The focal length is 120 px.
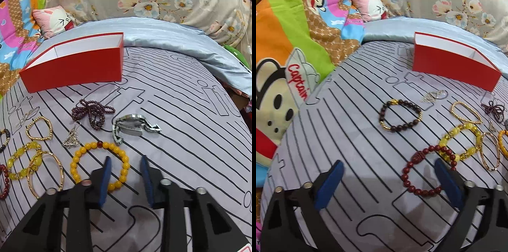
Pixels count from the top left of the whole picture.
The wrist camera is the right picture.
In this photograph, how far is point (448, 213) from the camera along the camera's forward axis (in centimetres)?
9.2

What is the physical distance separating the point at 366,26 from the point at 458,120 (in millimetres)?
647

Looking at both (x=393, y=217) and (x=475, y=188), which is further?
(x=393, y=217)

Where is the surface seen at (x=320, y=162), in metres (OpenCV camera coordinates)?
(-0.080, 0.047, 0.134)

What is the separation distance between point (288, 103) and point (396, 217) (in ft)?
0.81

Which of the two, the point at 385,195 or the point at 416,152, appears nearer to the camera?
the point at 385,195

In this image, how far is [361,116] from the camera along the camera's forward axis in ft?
0.57

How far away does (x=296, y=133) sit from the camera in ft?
0.53

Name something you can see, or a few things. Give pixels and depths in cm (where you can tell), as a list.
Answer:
- striped grey cloth [353, 126]: 16.5 cm
- orange bracelet [501, 144]
- yellow glass bracelet [443, 142]
- dark red bead bracelet [418, 157]
- gold bangle [491, 169]
- open red box [451, 64]: 19.7 cm

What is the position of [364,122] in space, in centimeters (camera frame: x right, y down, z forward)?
(-2.4, -0.5, 16.8)

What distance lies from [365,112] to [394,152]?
2.95 inches

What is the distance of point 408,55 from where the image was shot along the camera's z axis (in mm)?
299

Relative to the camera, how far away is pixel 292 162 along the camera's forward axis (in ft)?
0.43

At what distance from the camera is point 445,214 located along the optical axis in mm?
92

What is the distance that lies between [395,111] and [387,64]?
0.15 m

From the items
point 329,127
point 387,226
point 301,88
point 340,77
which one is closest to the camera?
point 387,226

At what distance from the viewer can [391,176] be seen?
0.12 m

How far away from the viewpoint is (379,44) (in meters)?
0.36
